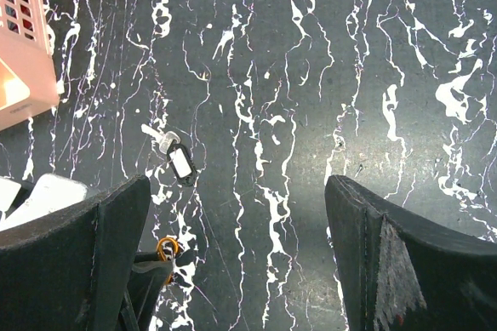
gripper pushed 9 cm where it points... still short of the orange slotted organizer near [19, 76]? Yes.
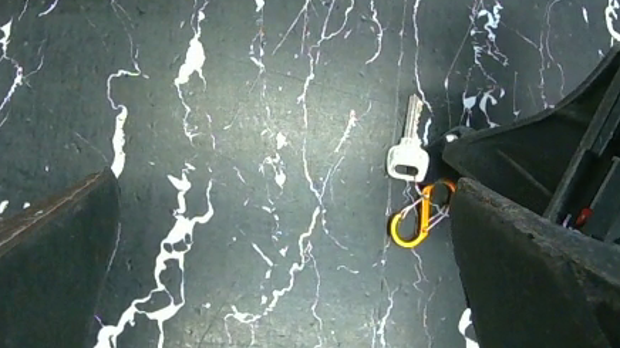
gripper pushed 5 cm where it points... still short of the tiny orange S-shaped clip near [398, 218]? Yes.
